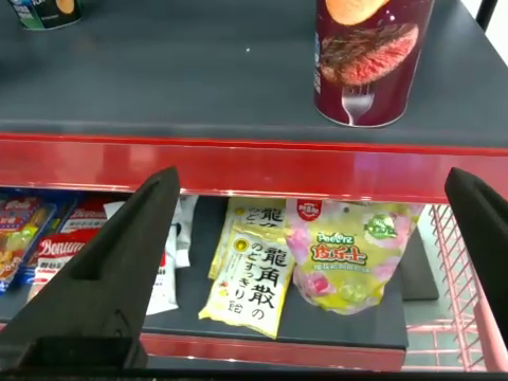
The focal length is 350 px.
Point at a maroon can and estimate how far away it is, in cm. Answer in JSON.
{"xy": [372, 31], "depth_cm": 18.3}
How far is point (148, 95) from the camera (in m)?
0.266
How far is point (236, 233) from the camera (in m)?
0.642
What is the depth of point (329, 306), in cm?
55.6
